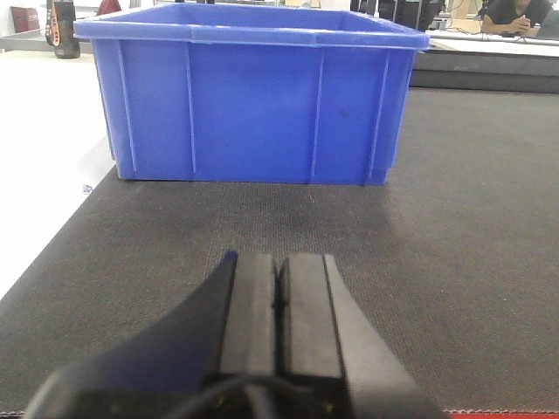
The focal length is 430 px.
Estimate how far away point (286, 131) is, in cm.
47.3
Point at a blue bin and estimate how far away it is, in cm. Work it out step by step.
Location: (248, 97)
Opposite edges: (100, 90), (406, 96)
Size in the image = sqrt((406 - 100)**2 + (96 - 90)**2) = 306 px
Real size ~ 32.1 cm
Distance = focal length * real size / size in the image = 430 * 32.1 / 306 = 45.1 cm
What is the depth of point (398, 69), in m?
0.448
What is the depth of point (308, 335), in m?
0.085
